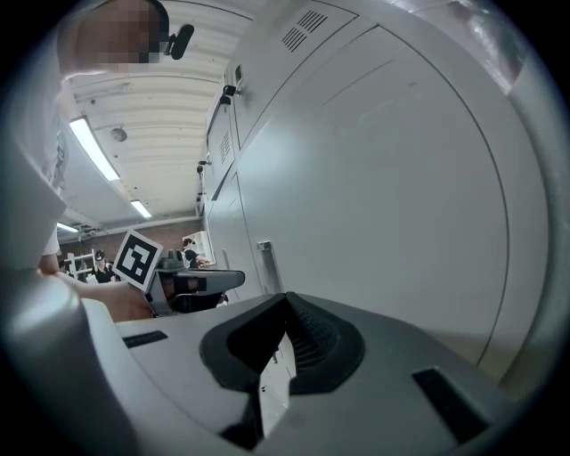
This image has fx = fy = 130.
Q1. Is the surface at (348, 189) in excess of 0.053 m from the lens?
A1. yes

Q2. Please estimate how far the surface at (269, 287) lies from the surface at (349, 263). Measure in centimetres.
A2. 15.5 cm

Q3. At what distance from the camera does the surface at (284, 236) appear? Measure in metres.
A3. 0.159 m

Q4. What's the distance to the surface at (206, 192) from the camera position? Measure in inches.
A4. 24.1 in

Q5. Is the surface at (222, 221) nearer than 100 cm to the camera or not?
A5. yes

